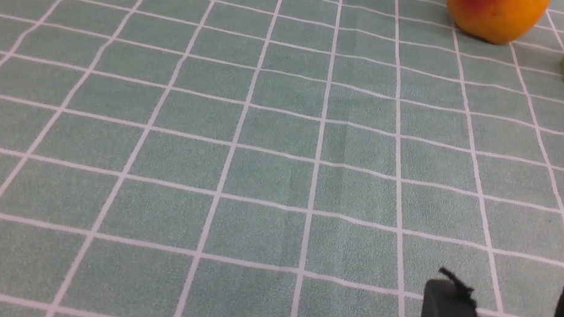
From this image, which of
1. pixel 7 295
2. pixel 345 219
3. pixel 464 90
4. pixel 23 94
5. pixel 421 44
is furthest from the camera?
pixel 421 44

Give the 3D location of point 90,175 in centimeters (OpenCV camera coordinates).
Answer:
(-9.7, 0.9, 28.0)

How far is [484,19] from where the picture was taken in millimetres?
432

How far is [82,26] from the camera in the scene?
14.80 inches

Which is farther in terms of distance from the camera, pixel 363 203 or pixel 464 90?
pixel 464 90

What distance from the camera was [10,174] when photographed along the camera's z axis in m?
0.27

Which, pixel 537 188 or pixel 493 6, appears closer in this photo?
pixel 537 188

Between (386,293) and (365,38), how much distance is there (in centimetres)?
23.3

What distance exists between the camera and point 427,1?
0.49 m

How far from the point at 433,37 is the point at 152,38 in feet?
0.73

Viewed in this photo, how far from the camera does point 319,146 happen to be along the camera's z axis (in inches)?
12.79

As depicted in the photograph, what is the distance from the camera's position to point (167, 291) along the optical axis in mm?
238

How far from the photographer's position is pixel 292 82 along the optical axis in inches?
14.49

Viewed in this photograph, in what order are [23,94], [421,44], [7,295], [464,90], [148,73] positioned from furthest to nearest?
1. [421,44]
2. [464,90]
3. [148,73]
4. [23,94]
5. [7,295]

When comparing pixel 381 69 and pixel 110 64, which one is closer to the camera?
pixel 110 64

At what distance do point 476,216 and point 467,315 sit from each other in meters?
0.22

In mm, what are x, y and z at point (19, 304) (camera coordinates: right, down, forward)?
(-106, 59, 223)

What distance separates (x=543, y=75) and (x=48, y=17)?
365 mm

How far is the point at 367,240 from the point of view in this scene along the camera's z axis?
278 millimetres

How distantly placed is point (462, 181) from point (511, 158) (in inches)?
1.86

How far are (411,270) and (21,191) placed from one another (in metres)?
0.19

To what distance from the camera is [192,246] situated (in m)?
0.26

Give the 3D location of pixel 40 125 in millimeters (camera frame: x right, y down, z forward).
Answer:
(-130, -18, 301)
